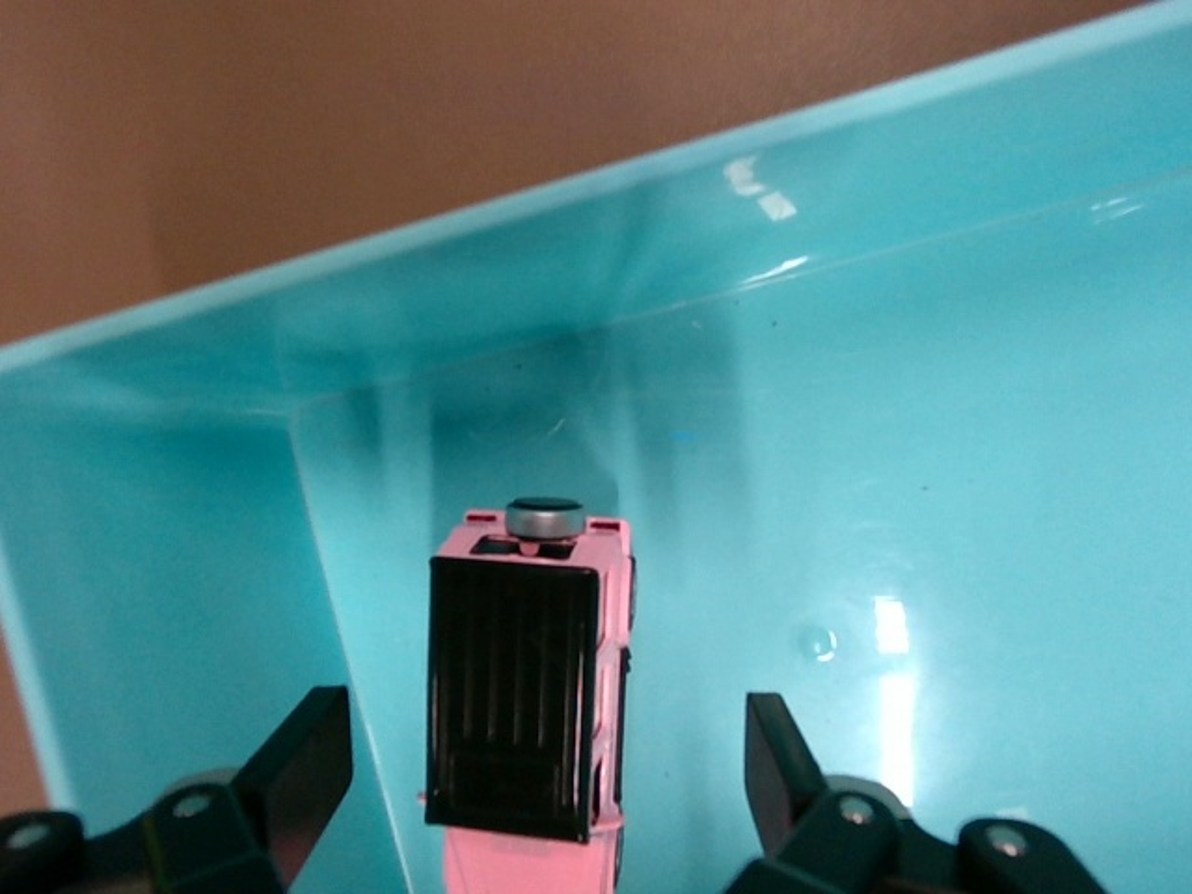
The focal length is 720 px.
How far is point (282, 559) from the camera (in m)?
0.215
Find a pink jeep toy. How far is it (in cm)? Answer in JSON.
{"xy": [531, 578], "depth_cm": 17.0}
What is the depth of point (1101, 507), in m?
0.204
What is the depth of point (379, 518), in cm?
23.2
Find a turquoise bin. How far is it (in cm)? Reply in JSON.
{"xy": [859, 345], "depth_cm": 21.0}
